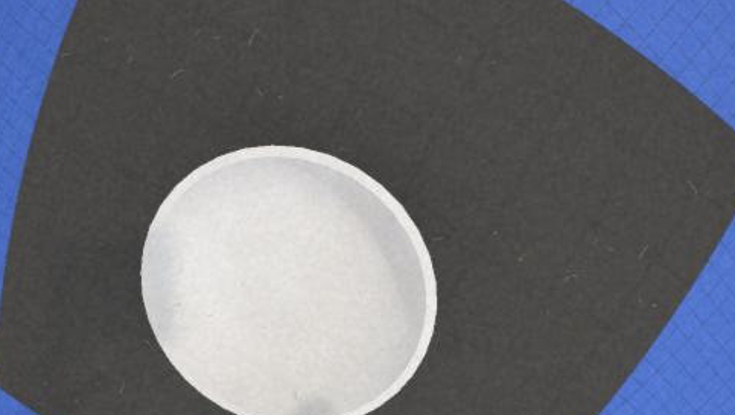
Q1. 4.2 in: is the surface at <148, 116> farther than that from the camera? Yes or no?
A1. yes

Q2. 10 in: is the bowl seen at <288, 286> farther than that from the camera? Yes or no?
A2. no

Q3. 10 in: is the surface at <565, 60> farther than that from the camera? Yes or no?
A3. no

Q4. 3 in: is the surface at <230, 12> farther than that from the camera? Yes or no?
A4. yes

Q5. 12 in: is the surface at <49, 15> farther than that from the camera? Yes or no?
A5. no

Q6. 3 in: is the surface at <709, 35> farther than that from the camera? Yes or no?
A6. yes

